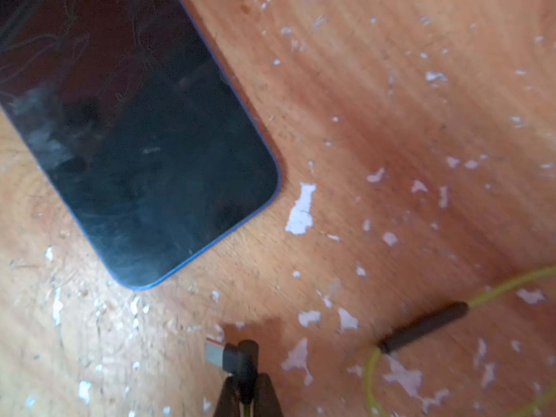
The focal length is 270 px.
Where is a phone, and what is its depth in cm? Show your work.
Pixel: (107, 81)
Opposite edges: (31, 151), (204, 39)
Span in the image = √((204 − 31)² + (151 − 39)²) = 206 px
Actual span ≈ 7.2 cm
Depth = focal length × actual span / span in the image = 270 × 7.2 / 206 = 9.4 cm
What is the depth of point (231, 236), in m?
0.106
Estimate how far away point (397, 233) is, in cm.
10.9
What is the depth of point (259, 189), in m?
0.101
